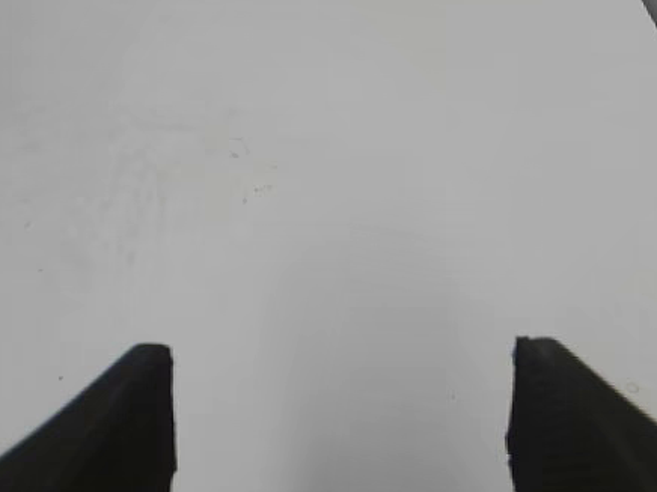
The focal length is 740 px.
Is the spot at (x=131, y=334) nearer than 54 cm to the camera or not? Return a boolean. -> true
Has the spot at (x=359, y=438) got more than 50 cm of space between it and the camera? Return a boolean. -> false
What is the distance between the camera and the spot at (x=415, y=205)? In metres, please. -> roughly 0.45 m
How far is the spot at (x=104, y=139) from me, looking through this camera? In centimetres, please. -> roughly 49 cm
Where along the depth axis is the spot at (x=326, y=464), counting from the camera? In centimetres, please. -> roughly 35 cm
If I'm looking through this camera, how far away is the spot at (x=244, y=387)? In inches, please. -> roughly 15 in
